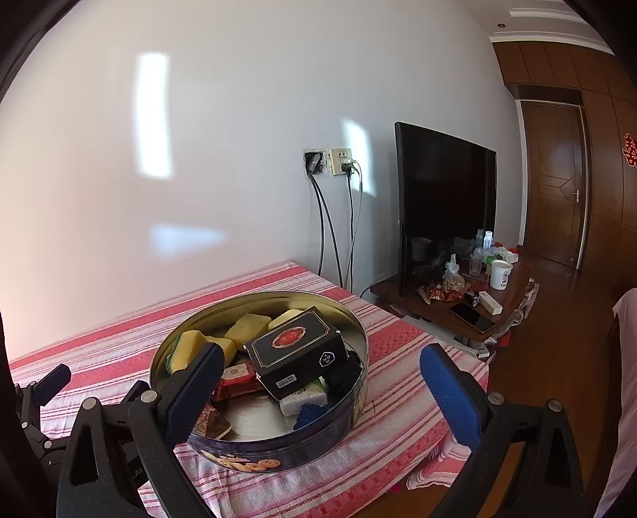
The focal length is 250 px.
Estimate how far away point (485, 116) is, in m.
1.212
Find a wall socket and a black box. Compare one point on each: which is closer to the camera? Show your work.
Wall socket: pixel (337, 153), depth ≈ 67.9 cm
Black box: pixel (306, 346), depth ≈ 22.0 cm
Depths: 22.0 < 67.9
Closer to the camera: black box
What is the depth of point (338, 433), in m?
0.189
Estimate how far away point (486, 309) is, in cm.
66.1
